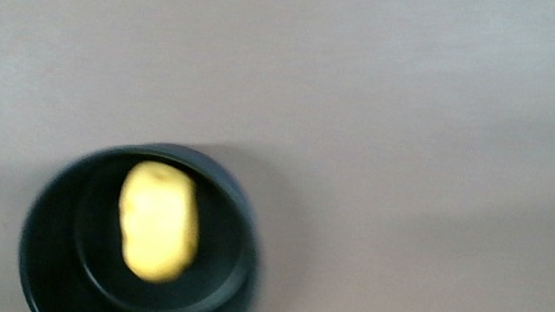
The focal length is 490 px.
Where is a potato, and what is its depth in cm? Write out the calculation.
Pixel: (155, 200)
Edge pixels: (154, 162), (163, 282)
Size in the image = √((163 − 154)² + (282 − 162)²) = 120 px
Actual size ≈ 9.6 cm
Distance = focal length × actual size ÷ size in the image = 490 × 9.6 ÷ 120 = 39.2 cm
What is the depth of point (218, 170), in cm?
38.8
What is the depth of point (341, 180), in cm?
42.0
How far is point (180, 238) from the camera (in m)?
0.387
